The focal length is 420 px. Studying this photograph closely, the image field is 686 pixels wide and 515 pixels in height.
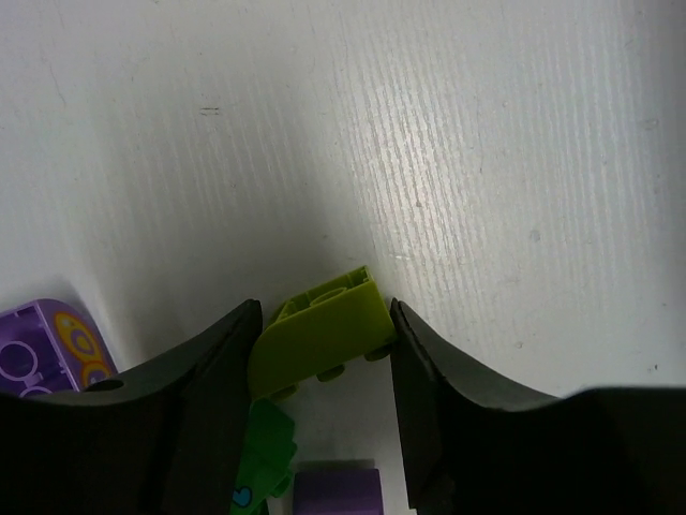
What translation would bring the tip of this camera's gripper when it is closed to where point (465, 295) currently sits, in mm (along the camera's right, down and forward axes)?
(51, -5, 3)

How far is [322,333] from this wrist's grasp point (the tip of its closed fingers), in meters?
0.031

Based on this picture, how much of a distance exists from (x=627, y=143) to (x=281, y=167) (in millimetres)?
121

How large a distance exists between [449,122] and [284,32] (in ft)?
0.206

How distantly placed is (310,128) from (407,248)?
0.053 metres

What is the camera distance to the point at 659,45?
0.463 feet

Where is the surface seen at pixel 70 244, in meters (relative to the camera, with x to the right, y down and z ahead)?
(-0.096, -0.007, 0.146)

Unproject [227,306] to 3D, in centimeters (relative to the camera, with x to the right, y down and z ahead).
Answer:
(-4.2, 1.5, 15.1)

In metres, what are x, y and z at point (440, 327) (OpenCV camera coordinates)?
(0.035, 0.023, 0.154)

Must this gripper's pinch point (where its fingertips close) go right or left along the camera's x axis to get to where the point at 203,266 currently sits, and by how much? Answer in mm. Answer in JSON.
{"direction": "left", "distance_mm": 43}

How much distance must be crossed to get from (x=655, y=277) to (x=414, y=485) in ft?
0.401

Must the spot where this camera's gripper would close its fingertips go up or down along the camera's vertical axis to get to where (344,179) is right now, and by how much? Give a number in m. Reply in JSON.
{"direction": "up", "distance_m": 0.046}

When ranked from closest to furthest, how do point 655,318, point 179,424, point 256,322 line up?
point 179,424 → point 256,322 → point 655,318

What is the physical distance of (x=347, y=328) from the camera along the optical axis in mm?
118

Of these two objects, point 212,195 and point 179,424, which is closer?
point 179,424

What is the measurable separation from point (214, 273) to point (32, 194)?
0.068 m

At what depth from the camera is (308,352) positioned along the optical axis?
0.390 feet

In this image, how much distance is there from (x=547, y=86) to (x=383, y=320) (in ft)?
0.326

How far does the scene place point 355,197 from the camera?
0.480 feet

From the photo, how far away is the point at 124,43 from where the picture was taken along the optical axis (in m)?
0.137

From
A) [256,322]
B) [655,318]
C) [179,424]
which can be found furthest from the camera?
[655,318]

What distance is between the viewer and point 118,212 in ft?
0.476

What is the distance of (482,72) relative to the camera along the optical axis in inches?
5.56

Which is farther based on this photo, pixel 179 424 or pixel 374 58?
pixel 374 58

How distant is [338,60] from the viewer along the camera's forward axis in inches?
5.50

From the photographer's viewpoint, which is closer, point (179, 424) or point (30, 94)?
point (179, 424)

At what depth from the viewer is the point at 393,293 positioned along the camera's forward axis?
15.1 centimetres
